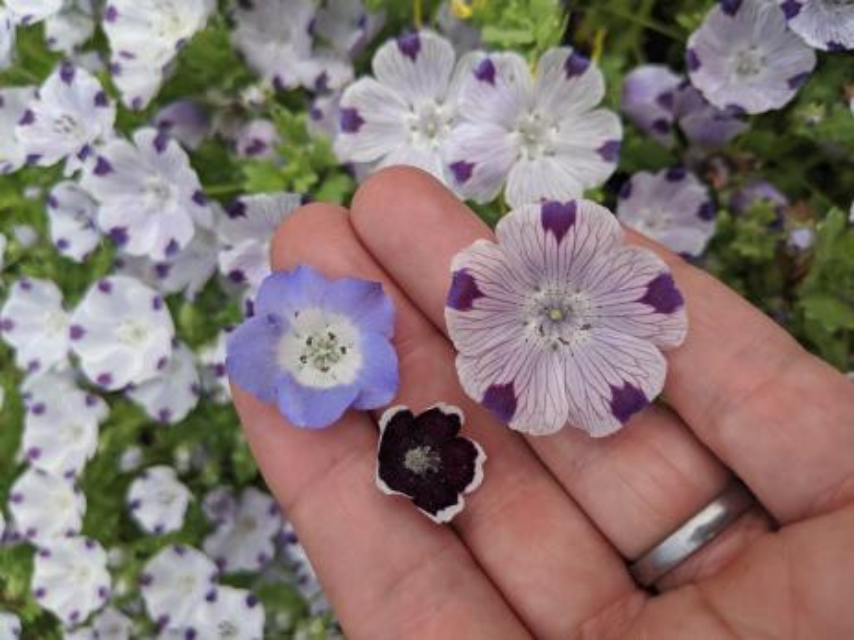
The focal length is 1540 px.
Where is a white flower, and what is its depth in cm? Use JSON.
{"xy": [532, 130], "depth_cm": 25.6}
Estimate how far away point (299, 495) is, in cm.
23.2
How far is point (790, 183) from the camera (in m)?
0.275
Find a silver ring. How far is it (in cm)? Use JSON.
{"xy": [692, 535], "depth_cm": 22.5}
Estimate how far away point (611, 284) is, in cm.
22.5
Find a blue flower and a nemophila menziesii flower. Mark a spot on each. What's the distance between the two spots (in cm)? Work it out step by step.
Blue flower: at (316, 347), depth ~ 24.2 cm
Nemophila menziesii flower: at (563, 320), depth ~ 23.0 cm
Offset in the image plane ~ 3.8 cm
Depth offset = 24.2 - 23.0 = 1.2 cm
Straight-line distance = sqrt(offset in the image plane**2 + depth offset**2) = sqrt(3.8**2 + 1.2**2) = 4.0 cm
